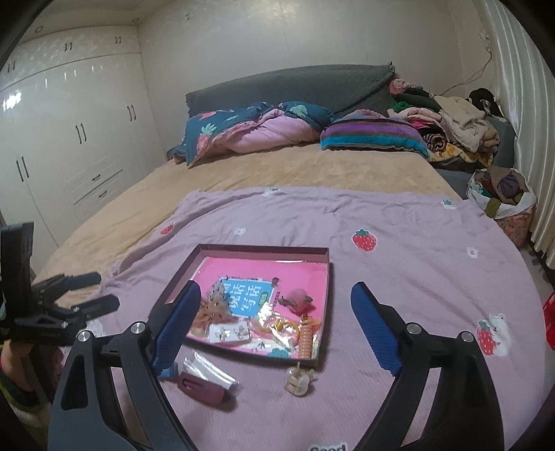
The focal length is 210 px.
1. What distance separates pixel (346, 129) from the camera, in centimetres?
Roughly 102.9 cm from the viewpoint.
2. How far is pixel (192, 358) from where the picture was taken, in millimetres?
Somewhere near 280 mm.
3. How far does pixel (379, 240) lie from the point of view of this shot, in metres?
0.436 m or so.
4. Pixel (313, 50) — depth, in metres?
Approximately 1.498 m.
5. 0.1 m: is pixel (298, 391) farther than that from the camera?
Yes.
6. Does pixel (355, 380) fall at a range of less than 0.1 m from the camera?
No.
